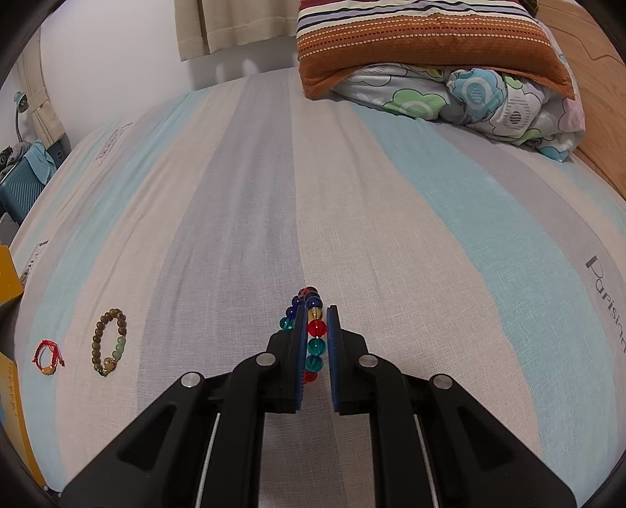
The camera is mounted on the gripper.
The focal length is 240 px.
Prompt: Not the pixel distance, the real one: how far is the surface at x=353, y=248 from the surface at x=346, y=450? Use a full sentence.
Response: A string stretched from the surface at x=353, y=248 to the surface at x=346, y=450 would measure 6.4 in.

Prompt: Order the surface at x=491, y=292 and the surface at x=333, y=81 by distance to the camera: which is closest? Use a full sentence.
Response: Measured from the camera, the closer of the surface at x=491, y=292 and the surface at x=333, y=81 is the surface at x=491, y=292.

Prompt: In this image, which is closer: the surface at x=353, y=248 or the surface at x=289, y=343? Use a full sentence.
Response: Of the surface at x=353, y=248 and the surface at x=289, y=343, the lower depth value goes to the surface at x=289, y=343.

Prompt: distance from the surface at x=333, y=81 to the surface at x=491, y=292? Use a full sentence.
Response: The vector from the surface at x=333, y=81 to the surface at x=491, y=292 has a length of 21.8 in.

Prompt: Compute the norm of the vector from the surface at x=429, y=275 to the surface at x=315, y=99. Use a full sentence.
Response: The 3D distance between the surface at x=429, y=275 and the surface at x=315, y=99 comes to 21.6 in.

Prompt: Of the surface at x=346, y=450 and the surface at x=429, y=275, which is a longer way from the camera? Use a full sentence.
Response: Between the surface at x=346, y=450 and the surface at x=429, y=275, the more distant from the lens is the surface at x=429, y=275.

